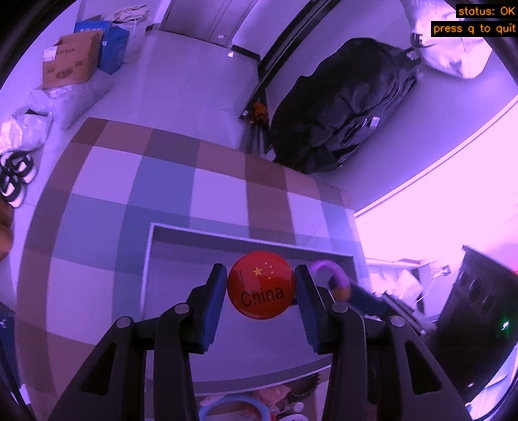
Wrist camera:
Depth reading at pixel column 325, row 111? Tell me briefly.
Roughly 15.4 inches from the viewpoint.

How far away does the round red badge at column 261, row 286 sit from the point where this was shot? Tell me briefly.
Looks like 4.3 inches.

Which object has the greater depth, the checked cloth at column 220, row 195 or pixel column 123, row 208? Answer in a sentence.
I'd go with the checked cloth at column 220, row 195.

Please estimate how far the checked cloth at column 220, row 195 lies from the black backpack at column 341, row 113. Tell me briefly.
Close to 13.1 inches.

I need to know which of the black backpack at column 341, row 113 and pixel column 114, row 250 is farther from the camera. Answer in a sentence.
That's the black backpack at column 341, row 113.

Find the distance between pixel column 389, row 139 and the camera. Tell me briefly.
Maybe 15.1 inches.

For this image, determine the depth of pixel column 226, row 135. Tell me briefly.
Somewhere near 37.3 inches.

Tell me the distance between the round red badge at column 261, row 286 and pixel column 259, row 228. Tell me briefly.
Best guess: 4.5 inches.

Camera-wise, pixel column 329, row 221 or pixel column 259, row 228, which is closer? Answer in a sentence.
Pixel column 259, row 228 is nearer the lens.

